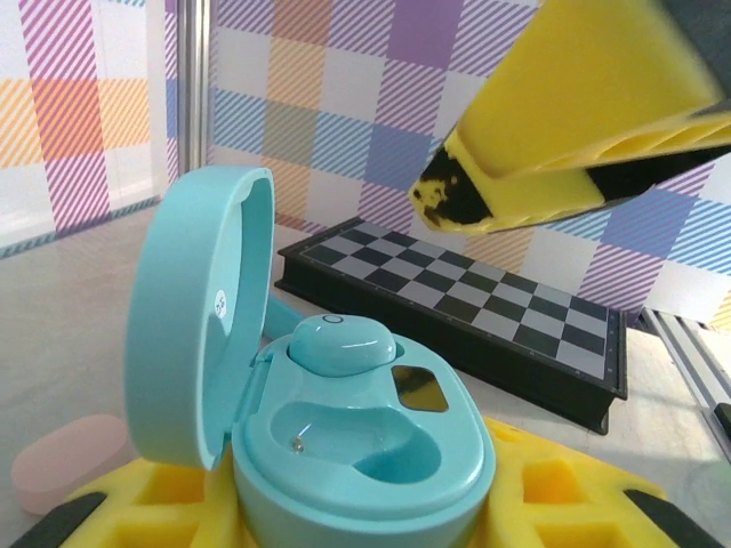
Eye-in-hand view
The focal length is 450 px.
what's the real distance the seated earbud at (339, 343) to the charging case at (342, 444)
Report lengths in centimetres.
2.0 cm
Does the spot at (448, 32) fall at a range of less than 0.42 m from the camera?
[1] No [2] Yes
1
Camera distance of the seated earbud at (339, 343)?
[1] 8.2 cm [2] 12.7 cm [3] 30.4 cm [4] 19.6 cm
1
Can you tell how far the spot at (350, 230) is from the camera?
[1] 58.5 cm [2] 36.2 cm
1
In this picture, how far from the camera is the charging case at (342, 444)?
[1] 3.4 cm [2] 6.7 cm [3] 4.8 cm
2
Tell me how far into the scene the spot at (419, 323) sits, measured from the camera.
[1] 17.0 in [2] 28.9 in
1
